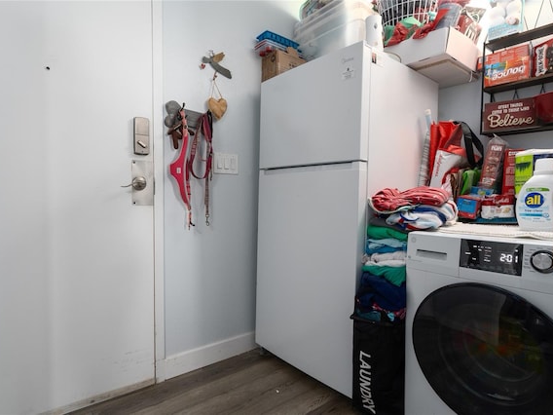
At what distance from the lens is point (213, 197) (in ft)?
5.70

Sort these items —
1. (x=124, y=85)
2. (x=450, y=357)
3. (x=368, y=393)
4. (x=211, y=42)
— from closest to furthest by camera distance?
(x=450, y=357) → (x=368, y=393) → (x=124, y=85) → (x=211, y=42)

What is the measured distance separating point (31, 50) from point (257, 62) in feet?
3.66

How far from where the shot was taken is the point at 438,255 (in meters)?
1.08

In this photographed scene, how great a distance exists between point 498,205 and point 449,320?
685mm

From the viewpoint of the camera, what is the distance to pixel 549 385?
2.70 feet

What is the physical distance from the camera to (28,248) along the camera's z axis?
1.22 m

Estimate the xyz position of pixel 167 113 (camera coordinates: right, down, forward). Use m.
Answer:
(-0.54, -0.47, 1.55)

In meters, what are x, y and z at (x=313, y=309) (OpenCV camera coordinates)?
(0.18, 0.48, 1.47)

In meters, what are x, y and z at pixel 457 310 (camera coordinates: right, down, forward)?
(0.57, 0.33, 0.99)

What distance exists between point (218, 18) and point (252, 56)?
10.6 inches

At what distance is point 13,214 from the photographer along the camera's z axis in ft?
3.91

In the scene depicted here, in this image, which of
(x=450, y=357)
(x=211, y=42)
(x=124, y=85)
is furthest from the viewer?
(x=211, y=42)

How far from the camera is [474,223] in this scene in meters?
1.47

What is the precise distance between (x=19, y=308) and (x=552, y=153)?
85.8 inches

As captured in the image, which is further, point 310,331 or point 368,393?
point 310,331

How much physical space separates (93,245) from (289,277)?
92 centimetres

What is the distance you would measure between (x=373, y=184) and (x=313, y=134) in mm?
370

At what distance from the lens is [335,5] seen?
172 centimetres

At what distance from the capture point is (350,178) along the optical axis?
1311 millimetres

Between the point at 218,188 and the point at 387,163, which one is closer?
the point at 387,163

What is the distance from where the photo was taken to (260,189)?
1792mm

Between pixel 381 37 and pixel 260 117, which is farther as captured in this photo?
pixel 260 117
